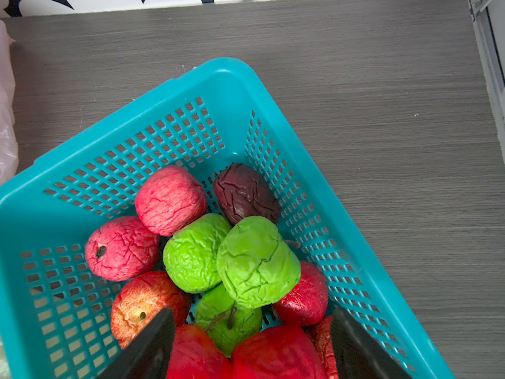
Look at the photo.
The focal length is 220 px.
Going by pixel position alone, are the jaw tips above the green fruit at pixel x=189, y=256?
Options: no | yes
no
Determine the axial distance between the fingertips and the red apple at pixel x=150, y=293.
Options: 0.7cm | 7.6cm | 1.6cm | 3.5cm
7.6cm
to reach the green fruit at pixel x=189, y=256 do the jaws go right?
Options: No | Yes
No
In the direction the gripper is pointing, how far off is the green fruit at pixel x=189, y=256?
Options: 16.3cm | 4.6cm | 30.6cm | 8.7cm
8.7cm
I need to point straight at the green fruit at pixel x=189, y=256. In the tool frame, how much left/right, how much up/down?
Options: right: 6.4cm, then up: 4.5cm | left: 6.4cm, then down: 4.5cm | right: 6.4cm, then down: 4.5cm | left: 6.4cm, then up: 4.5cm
left: 6.4cm, then down: 4.5cm
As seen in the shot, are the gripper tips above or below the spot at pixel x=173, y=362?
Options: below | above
above
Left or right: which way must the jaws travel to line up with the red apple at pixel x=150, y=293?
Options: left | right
left
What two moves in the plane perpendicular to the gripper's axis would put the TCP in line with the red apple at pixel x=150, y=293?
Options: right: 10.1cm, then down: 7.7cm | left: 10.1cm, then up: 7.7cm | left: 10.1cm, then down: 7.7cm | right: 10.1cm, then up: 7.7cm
left: 10.1cm, then down: 7.7cm
